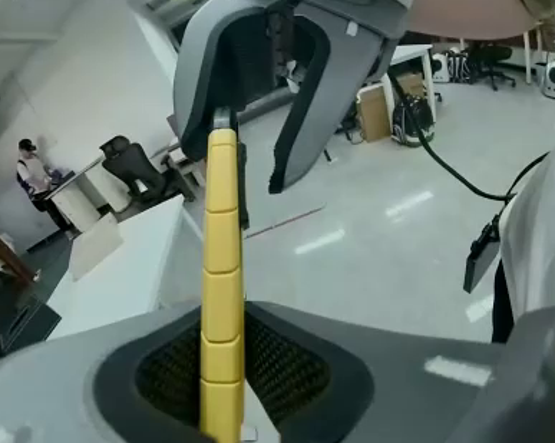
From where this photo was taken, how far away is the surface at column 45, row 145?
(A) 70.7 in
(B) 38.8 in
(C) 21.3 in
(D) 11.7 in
A

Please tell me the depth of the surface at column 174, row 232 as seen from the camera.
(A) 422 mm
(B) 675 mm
B

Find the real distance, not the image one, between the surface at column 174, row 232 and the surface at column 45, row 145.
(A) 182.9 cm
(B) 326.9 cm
B

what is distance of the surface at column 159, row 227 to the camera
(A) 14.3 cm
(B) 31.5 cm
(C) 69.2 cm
C

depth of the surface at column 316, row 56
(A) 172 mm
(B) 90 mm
B

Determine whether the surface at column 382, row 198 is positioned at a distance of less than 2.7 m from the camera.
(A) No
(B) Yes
B

